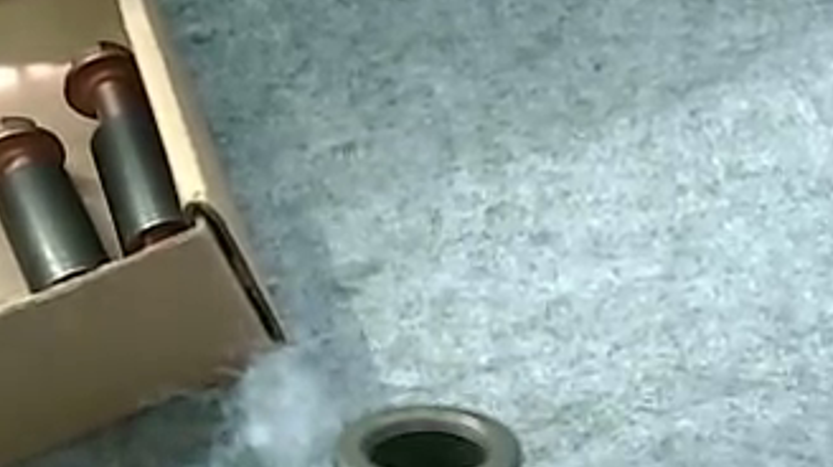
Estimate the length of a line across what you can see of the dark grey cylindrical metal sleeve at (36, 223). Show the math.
True size ≈ 1.7 cm
Edges: (6, 236), (83, 204)
Size in pixels = √((83 − 6)² + (236 − 204)²) = 83 px
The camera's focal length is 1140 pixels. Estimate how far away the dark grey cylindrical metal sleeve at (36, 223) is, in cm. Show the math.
Depth = focal length × true size ÷ size in pixels = 1140 × 1.7 ÷ 83 = 23.3 cm
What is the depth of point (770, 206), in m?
0.25
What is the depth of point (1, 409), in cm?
21.6
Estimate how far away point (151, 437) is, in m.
0.23
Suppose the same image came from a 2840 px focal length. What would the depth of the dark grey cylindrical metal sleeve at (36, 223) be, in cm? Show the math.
Depth = focal length × true size ÷ size in pixels = 2840 × 1.7 ÷ 83 = 58.2 cm
